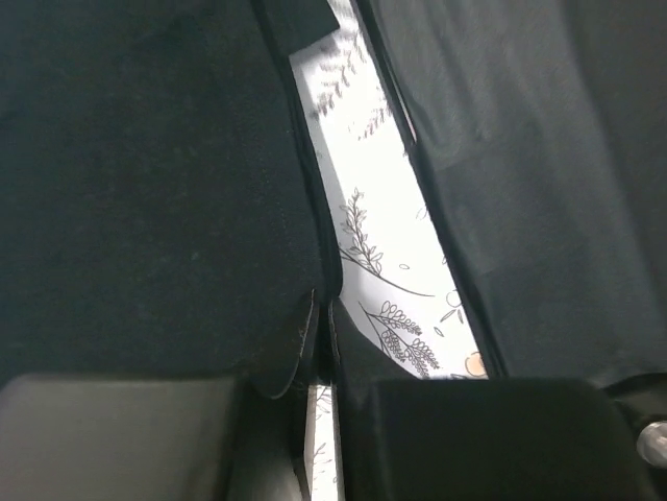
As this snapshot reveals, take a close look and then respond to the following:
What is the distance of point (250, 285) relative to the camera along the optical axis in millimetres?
166

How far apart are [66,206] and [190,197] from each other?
2.19 inches

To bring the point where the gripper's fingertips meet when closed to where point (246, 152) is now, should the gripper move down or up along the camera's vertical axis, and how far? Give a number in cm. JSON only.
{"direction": "up", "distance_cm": 5.7}

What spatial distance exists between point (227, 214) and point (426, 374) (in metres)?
0.10

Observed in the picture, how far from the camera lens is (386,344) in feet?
0.55

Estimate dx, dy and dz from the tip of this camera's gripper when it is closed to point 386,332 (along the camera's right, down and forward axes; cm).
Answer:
(2.6, 1.4, 1.7)

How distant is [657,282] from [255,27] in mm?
180

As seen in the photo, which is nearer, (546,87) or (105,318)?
(546,87)

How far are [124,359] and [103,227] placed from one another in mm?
60

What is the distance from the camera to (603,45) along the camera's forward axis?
144 millimetres

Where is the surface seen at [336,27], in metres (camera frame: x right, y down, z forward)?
(0.004, -0.084, 0.150)

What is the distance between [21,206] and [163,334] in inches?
3.19

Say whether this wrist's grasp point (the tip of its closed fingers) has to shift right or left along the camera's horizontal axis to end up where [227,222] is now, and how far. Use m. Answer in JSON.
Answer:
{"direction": "left", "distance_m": 0.037}

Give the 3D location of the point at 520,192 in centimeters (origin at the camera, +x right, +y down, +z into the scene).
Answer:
(7.4, -2.3, 15.4)

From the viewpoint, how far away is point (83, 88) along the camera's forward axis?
0.16 meters

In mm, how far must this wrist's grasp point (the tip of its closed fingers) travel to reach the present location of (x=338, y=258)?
23

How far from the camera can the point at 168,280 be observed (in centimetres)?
17.0

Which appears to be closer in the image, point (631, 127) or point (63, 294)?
point (631, 127)

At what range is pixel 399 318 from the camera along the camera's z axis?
0.17 metres

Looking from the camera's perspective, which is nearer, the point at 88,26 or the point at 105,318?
the point at 88,26

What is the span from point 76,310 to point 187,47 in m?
0.12

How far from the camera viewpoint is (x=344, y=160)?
158 millimetres

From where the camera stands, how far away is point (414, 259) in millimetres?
161

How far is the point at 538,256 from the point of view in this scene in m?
0.16

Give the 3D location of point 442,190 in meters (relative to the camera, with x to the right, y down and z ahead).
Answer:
(0.045, -0.024, 0.156)
